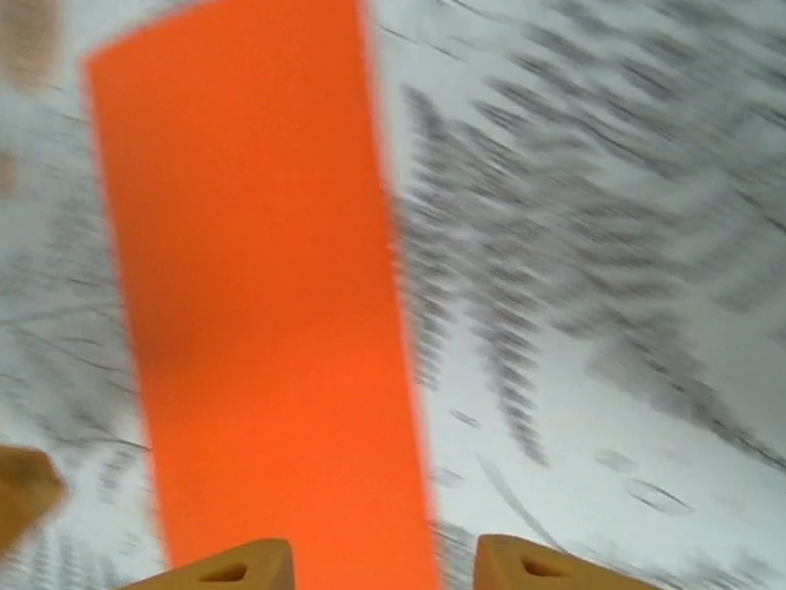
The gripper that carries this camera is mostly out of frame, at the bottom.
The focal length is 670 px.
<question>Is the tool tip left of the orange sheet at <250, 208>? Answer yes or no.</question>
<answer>No</answer>
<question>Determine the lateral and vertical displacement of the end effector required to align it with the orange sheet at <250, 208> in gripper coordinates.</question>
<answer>Left by 33 millimetres, up by 26 millimetres</answer>
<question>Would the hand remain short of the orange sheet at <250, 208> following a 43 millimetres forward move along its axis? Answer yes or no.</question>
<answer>Yes</answer>
